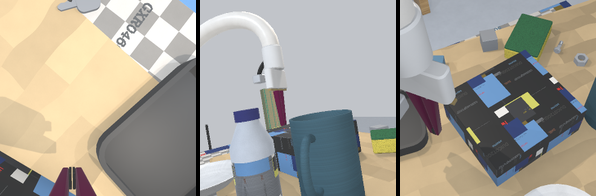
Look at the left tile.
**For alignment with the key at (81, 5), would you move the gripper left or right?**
right

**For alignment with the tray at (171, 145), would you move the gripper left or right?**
right

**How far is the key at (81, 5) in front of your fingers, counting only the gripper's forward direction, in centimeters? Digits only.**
5.3

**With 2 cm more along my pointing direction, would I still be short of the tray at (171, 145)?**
yes

